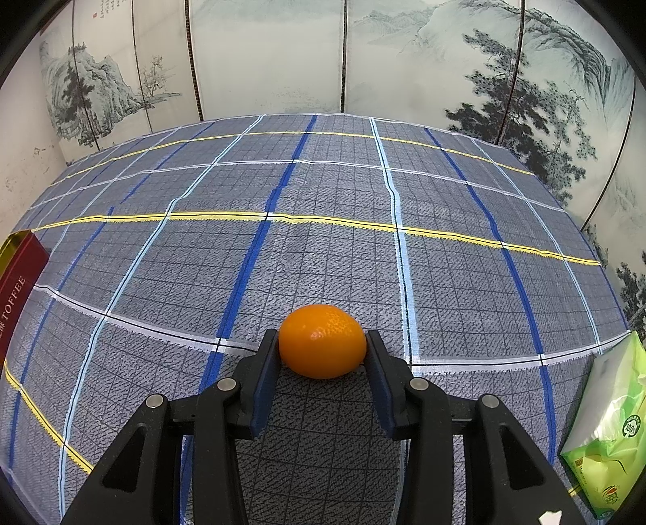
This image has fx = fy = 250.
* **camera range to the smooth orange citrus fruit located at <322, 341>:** 97 mm
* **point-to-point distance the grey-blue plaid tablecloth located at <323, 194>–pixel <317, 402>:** 170 mm
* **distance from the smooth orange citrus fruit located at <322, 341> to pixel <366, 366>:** 25 mm
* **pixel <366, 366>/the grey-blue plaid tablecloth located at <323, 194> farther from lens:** The grey-blue plaid tablecloth located at <323, 194>
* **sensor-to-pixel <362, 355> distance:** 103 mm
